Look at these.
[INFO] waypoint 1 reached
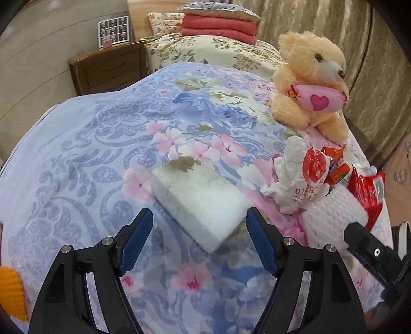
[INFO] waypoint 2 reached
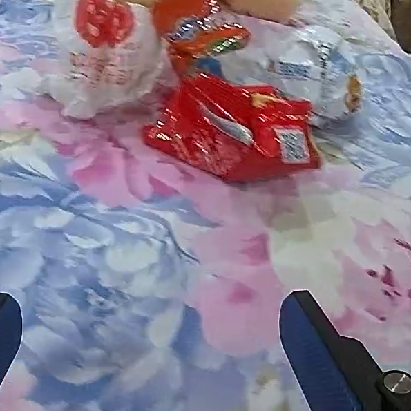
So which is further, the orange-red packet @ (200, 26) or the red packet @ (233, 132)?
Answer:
The orange-red packet
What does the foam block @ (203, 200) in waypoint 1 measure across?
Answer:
Around 0.051 m
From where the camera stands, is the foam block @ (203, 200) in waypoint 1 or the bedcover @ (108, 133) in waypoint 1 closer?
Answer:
The foam block
